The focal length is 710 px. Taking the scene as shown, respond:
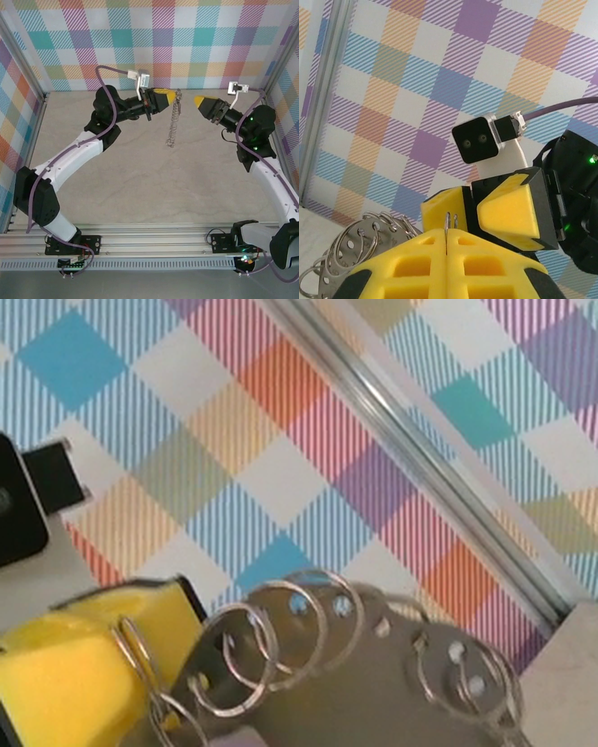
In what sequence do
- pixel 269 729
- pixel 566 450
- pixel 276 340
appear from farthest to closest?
pixel 276 340 → pixel 566 450 → pixel 269 729

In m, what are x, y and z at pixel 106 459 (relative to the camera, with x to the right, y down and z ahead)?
(-0.216, -0.070, 0.816)

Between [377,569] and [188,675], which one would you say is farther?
[377,569]

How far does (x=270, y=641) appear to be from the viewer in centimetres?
14.5

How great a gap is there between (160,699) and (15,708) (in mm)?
36

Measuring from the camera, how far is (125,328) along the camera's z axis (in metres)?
0.84

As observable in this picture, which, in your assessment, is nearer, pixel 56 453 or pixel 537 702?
pixel 56 453

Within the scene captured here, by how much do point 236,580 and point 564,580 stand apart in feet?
1.41

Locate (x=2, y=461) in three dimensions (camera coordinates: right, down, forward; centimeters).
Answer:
(-9.0, -1.8, 21.9)

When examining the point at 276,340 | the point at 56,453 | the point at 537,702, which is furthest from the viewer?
the point at 276,340

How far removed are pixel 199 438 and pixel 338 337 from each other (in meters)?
0.21

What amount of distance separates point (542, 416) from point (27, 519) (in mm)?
616

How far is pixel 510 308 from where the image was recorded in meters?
0.66

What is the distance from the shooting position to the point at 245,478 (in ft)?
2.83

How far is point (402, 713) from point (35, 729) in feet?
0.26

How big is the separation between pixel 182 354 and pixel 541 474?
0.44 metres

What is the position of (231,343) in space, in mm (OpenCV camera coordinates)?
(-81, -217, 878)

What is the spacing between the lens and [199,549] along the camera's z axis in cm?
83.5

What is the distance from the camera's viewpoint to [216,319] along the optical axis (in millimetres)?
875

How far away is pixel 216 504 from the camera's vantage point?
2.783 feet

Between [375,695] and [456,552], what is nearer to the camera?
[375,695]

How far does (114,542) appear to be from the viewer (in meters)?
0.81

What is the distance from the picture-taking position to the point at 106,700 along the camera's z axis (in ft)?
0.48
